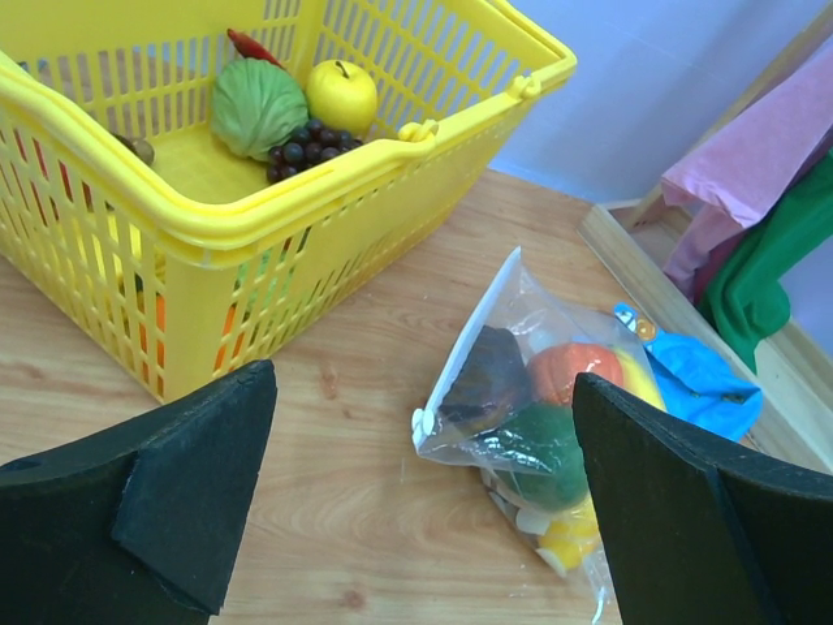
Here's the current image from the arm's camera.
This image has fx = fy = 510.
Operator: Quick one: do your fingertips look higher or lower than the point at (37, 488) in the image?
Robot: The fingertips are higher in the image.
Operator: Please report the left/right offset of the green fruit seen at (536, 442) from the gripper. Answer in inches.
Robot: Around 3.0 in right.
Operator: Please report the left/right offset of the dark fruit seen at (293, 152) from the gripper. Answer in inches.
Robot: Around 5.5 in left.
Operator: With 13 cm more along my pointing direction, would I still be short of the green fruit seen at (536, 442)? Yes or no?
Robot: no
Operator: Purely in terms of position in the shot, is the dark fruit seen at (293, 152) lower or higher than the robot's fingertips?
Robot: In the shot, the dark fruit seen at (293, 152) appears higher than the robot's fingertips.
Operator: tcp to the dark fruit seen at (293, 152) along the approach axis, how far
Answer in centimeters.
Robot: About 37.3 cm along the axis.
